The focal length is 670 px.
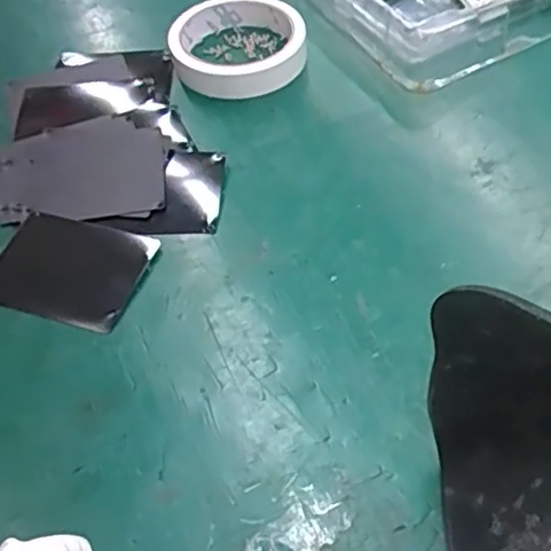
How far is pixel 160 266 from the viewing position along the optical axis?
37.6cm

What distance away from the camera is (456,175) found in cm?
39.3

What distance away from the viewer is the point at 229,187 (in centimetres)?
40.3

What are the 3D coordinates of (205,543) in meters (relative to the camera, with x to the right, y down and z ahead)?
(-0.027, 0.108, 0.283)

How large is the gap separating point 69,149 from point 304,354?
0.637 ft

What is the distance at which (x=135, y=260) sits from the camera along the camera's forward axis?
0.38 metres

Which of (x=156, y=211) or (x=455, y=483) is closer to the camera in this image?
(x=455, y=483)

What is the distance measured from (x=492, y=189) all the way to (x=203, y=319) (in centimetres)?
18.2

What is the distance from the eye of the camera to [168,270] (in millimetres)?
372

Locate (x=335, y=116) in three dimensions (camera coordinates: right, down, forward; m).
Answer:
(0.040, -0.105, 0.437)

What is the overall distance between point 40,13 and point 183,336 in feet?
1.09

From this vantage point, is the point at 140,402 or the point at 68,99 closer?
the point at 140,402

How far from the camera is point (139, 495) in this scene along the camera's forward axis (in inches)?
11.77

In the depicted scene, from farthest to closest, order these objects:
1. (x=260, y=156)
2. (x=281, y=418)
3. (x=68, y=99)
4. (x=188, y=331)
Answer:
(x=68, y=99)
(x=260, y=156)
(x=188, y=331)
(x=281, y=418)

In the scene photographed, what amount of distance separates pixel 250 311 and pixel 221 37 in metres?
0.24

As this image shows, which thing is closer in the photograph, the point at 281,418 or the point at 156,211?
the point at 281,418

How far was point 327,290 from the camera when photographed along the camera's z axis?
0.35 m

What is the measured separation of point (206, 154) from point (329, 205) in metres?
0.08

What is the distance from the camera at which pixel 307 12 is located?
53.9 cm

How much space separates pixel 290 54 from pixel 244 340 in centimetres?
21.4

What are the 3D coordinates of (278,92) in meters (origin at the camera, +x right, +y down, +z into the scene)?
(0.003, -0.125, 0.456)

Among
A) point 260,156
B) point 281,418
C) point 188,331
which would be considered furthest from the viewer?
point 260,156

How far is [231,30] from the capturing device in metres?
0.50
